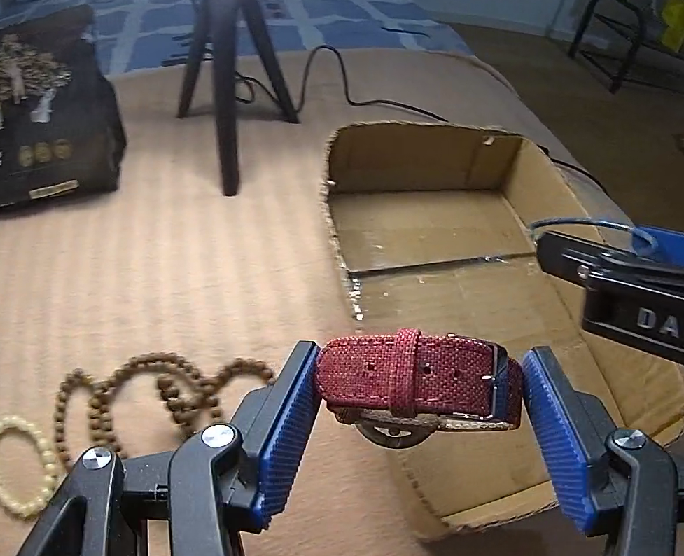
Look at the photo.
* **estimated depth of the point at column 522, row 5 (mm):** 1563
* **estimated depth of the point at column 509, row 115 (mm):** 464
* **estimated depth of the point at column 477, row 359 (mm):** 95
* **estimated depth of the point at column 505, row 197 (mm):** 346
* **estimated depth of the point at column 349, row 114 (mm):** 421
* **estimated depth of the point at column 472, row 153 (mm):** 323
